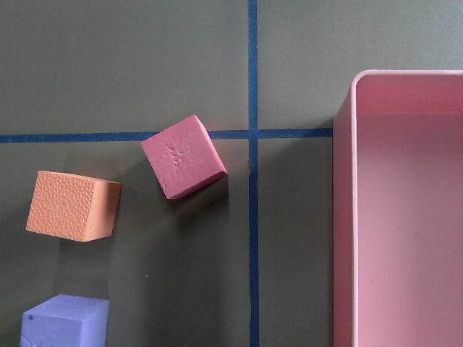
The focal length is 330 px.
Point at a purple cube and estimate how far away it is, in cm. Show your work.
Position in the image: (65, 321)
Edges: (22, 320), (106, 320)
Size in the image = 106 - 22 = 84 px
True size ~ 8.1 cm
Depth = focal length * true size / size in the image = 330 * 8.1 / 84 = 31.8 cm
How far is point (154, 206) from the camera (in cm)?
37.6
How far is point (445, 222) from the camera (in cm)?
34.9
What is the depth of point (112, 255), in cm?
37.6
